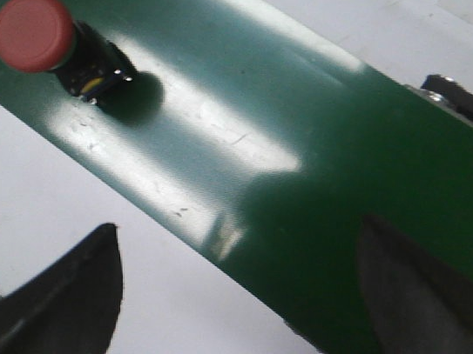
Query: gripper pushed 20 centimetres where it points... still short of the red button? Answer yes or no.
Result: no
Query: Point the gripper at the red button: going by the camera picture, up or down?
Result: up
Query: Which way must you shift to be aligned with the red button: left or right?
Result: left
